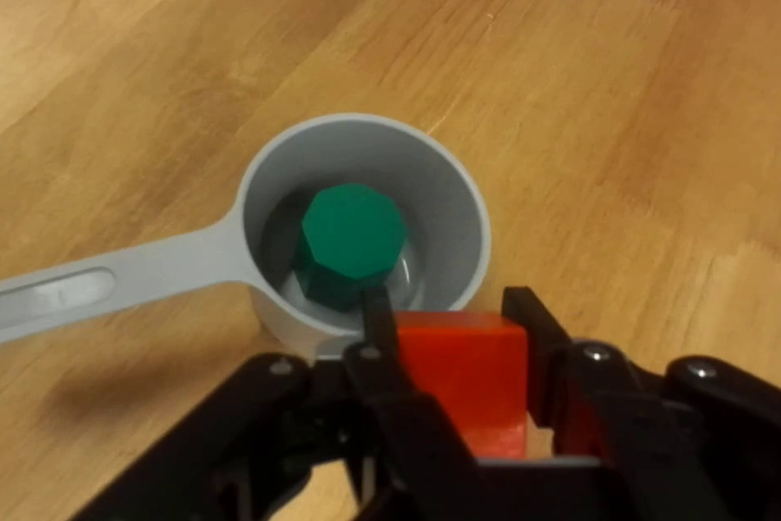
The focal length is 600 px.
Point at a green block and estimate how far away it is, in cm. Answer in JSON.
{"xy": [353, 230], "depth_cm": 21.6}
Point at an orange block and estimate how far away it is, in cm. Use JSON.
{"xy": [463, 349], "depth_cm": 14.7}
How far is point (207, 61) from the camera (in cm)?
29.2
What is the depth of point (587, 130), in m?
0.312
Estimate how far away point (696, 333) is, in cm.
27.2
